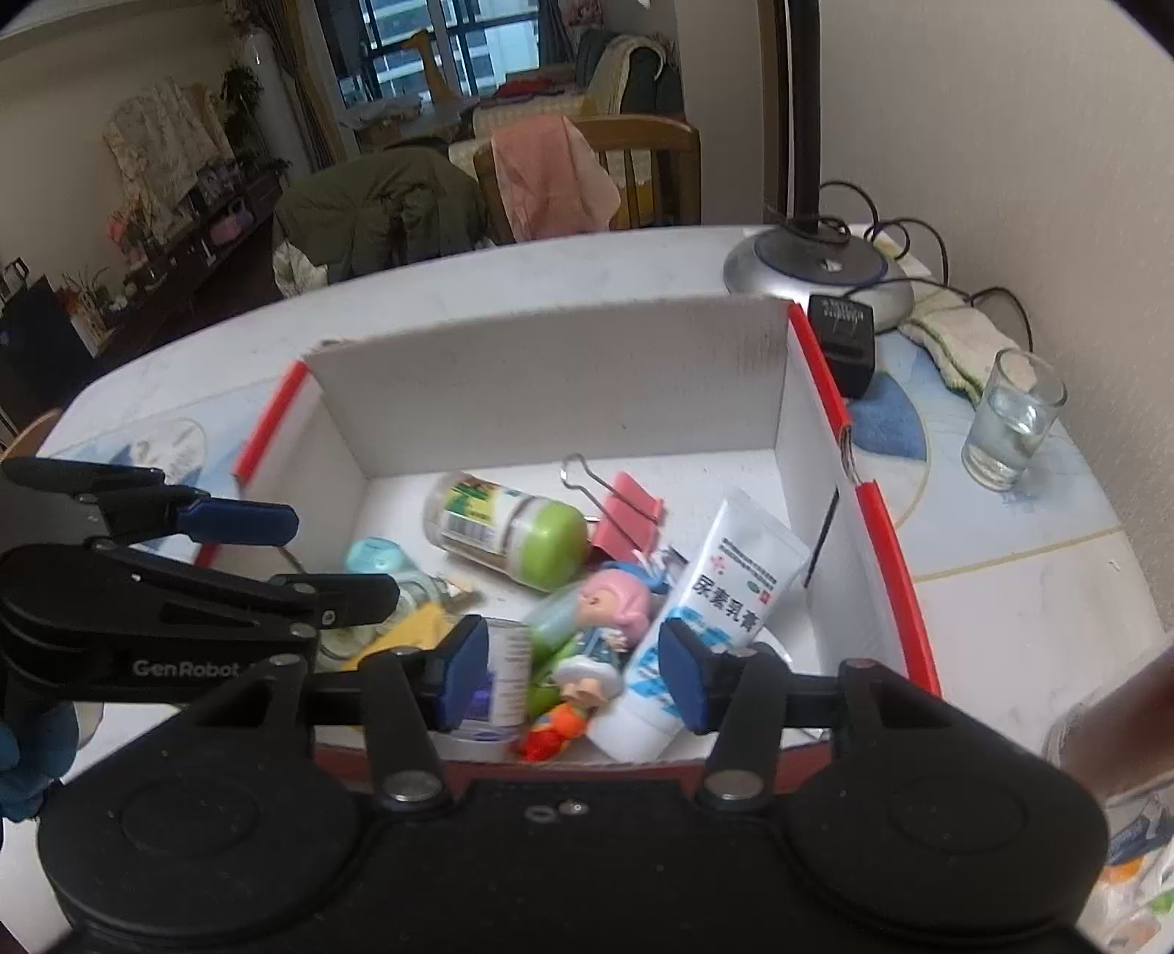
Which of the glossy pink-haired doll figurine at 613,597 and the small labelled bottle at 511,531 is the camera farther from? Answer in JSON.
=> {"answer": "small labelled bottle"}
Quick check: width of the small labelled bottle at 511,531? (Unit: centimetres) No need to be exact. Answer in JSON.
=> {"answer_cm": 4}
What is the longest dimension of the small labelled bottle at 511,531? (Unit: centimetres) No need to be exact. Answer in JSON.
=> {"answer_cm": 9}
